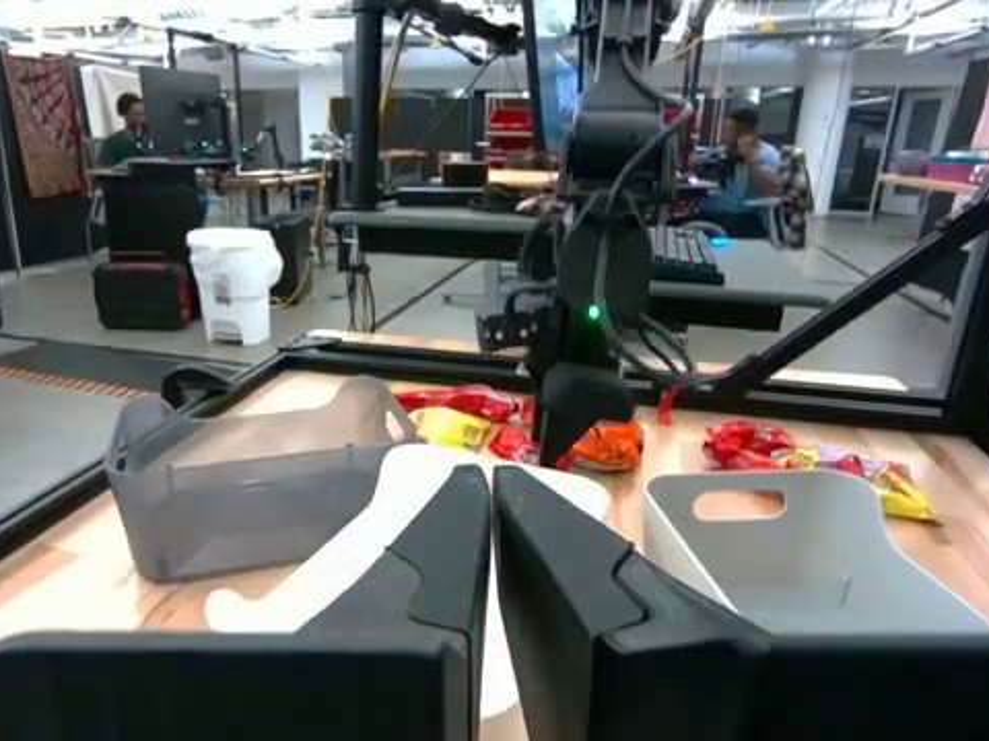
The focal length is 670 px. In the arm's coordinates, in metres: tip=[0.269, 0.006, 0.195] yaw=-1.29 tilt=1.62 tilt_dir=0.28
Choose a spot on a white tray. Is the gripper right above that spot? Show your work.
White tray: pixel (413, 474)
Spot straight below the gripper: below the image
Gap right in the image ≈ -0.016 m
Gap up in the image ≈ 0.287 m
Image right, in the arm's axes = (cos(yaw), sin(yaw)) = (cos(-1.29), sin(-1.29)) = (0.277, -0.961)
Image up, in the arm's axes = (-sin(yaw), cos(yaw)) = (0.961, 0.277)
Move = gap right × image right + gap up × image up = -0.016 × (0.277, -0.961) + 0.287 × (0.961, 0.277) = (0.271, 0.095) m
Goal = tip + move = (0.269, 0.006) + (0.271, 0.095) = (0.540, 0.101) m
Distance to move = √(0.271² + 0.095²) = 0.287 m
Lined up (within 0.02 m)? 0.287 ≥ 0.02, so no
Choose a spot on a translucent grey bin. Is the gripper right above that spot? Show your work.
Translucent grey bin: pixel (240, 486)
Spot straight below the gripper: below the image
Gap right in the image ≈ -0.120 m
Gap up in the image ≈ 0.269 m
Image right, in the arm's axes = (cos(yaw), sin(yaw)) = (cos(-1.29), sin(-1.29)) = (0.277, -0.961)
Image up, in the arm's axes = (-sin(yaw), cos(yaw)) = (0.961, 0.277)
Move = gap right × image right + gap up × image up = -0.120 × (0.277, -0.961) + 0.269 × (0.961, 0.277) = (0.225, 0.190) m
Goal = tip + move = (0.269, 0.006) + (0.225, 0.190) = (0.494, 0.196) m
Distance to move = √(0.225² + 0.190²) = 0.294 m
Lined up (within 0.02 m)? 0.294 ≥ 0.02, so no
